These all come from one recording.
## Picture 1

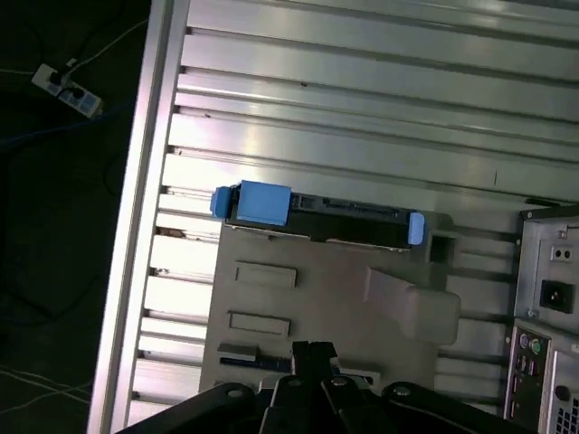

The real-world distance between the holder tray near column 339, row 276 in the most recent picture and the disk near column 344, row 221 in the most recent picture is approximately 6.0 inches.
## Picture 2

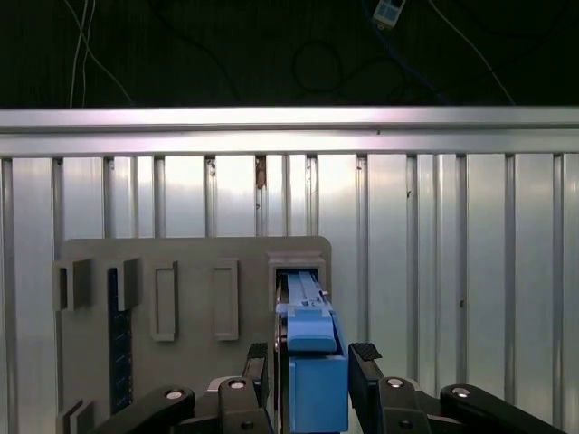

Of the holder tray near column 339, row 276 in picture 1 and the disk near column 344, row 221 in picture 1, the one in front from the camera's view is the disk.
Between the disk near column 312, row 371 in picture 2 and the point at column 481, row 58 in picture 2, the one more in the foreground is the disk near column 312, row 371 in picture 2.
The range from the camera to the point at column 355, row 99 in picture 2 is 43.0 inches.
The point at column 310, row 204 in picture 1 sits 7.4 inches from the camera.
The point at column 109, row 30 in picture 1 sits 46.1 inches from the camera.
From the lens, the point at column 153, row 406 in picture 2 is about 3.9 inches away.
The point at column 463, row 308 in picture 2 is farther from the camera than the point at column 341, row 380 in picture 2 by 6.4 inches.
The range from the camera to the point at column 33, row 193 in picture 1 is 45.1 inches.
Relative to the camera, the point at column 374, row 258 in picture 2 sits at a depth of 11.1 inches.
